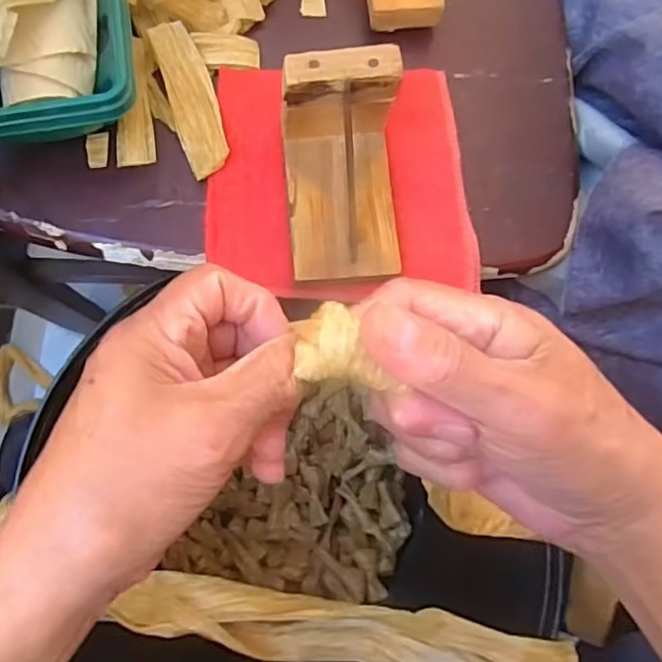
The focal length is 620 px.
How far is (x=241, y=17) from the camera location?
38.6 cm

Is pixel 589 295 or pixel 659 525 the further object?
pixel 589 295

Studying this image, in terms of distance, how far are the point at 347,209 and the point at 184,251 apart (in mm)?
101

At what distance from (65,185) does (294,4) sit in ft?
0.650

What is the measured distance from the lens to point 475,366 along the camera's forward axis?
22.4 centimetres

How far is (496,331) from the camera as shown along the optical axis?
24.3cm

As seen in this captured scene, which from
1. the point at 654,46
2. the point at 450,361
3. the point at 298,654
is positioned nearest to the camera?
the point at 450,361

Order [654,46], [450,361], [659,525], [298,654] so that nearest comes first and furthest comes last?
1. [450,361]
2. [659,525]
3. [654,46]
4. [298,654]

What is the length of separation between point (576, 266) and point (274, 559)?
1.391 feet

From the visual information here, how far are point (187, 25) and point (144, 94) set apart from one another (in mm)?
56

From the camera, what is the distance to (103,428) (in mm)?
206

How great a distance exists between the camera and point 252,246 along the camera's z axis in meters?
0.363

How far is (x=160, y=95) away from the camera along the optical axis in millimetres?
377

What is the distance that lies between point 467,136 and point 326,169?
99 mm

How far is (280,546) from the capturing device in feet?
2.202

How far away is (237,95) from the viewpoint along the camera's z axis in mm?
379

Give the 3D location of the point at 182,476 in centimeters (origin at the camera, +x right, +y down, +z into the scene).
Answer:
(-4.9, 4.6, 20.8)

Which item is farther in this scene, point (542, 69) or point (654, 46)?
point (542, 69)

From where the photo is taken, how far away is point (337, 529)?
70.4 centimetres

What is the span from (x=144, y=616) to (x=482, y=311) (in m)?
0.261

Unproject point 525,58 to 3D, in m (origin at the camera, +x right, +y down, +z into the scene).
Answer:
(0.126, -0.178, 0.403)

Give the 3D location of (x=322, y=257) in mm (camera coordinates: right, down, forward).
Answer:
(-6, -43, 353)
